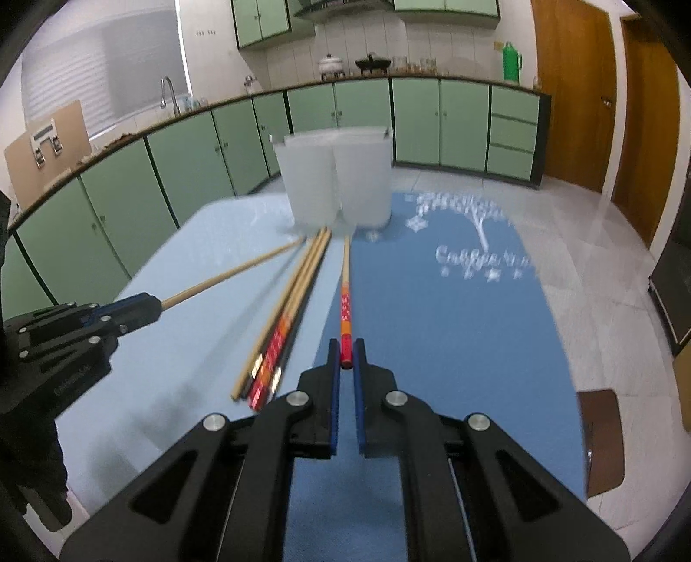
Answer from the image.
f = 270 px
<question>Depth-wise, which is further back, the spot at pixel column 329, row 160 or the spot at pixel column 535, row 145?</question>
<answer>spot at pixel column 535, row 145</answer>
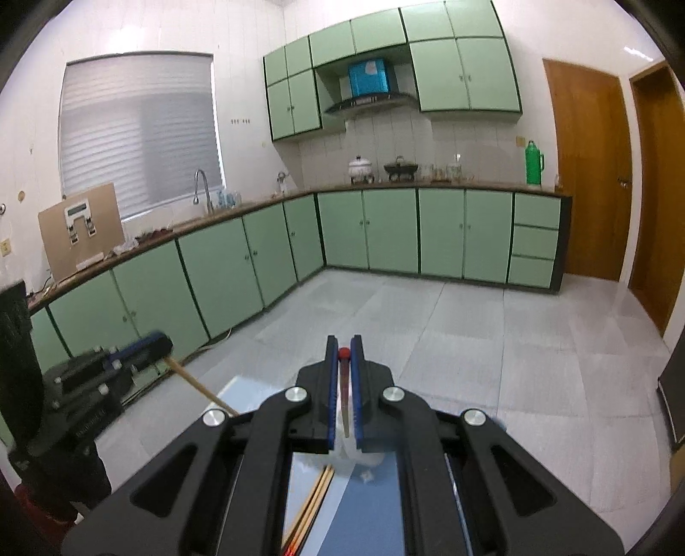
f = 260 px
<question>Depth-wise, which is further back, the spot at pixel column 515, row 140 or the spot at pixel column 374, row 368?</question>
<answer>spot at pixel column 515, row 140</answer>
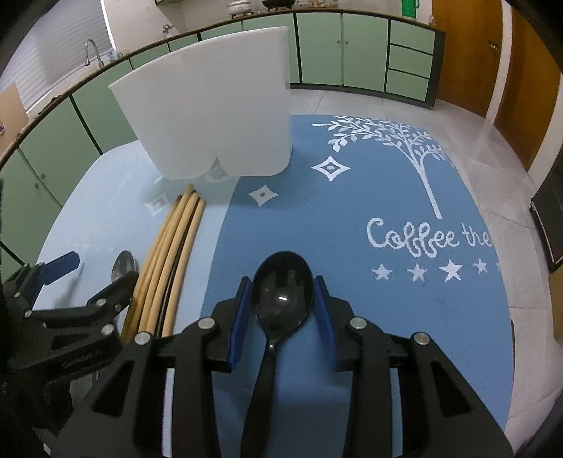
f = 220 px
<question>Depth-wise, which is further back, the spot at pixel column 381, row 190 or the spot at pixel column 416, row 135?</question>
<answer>spot at pixel column 416, row 135</answer>
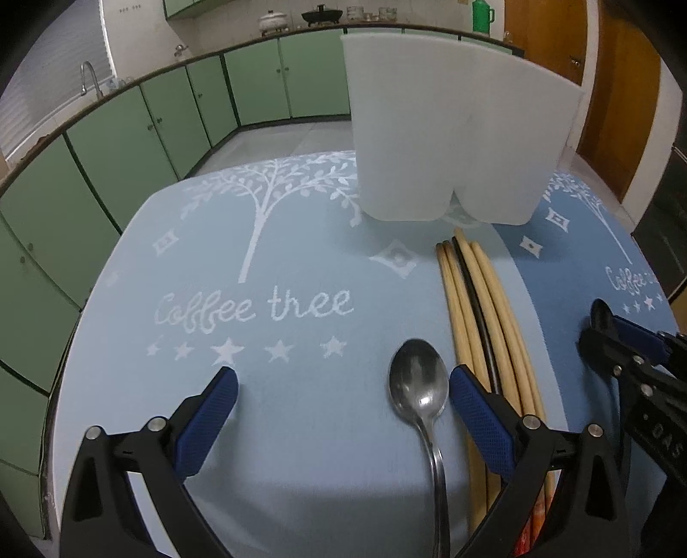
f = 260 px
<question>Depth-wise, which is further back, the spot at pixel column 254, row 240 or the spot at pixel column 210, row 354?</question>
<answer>spot at pixel column 254, row 240</answer>
